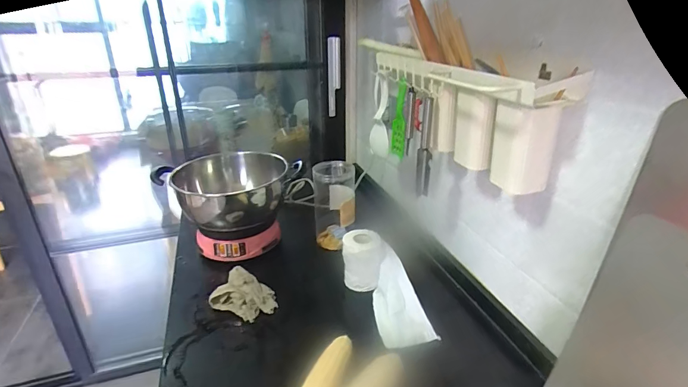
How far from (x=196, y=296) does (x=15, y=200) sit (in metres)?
0.95

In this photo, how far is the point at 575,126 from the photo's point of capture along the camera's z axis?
19.75 inches

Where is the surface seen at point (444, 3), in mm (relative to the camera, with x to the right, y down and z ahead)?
(187, -351, 715)

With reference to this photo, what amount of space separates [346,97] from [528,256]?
841mm

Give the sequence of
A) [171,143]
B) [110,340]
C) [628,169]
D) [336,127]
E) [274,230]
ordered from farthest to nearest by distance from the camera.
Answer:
[110,340], [171,143], [336,127], [274,230], [628,169]

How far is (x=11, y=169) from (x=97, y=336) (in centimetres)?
112.5

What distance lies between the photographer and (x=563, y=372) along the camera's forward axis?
1.651 ft

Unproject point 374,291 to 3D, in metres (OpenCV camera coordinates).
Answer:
(0.060, 0.197, 0.776)

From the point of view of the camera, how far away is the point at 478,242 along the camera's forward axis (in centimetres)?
76.4

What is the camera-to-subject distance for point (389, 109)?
968mm

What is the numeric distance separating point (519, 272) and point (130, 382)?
1471mm

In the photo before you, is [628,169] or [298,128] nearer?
[628,169]

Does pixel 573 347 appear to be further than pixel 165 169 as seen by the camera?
No

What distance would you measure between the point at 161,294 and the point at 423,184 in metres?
1.76

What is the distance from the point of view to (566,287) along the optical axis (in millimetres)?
565

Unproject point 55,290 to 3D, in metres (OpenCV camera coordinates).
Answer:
(-1.017, 0.341, 1.362)

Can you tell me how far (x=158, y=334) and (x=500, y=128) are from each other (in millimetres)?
2105

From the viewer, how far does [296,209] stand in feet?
3.75

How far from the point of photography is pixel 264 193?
88.6 centimetres

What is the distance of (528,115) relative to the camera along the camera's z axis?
1.563 feet

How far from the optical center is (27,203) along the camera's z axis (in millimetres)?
1295

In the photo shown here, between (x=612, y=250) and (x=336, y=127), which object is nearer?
(x=612, y=250)

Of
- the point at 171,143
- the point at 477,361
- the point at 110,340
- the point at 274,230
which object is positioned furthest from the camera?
the point at 110,340
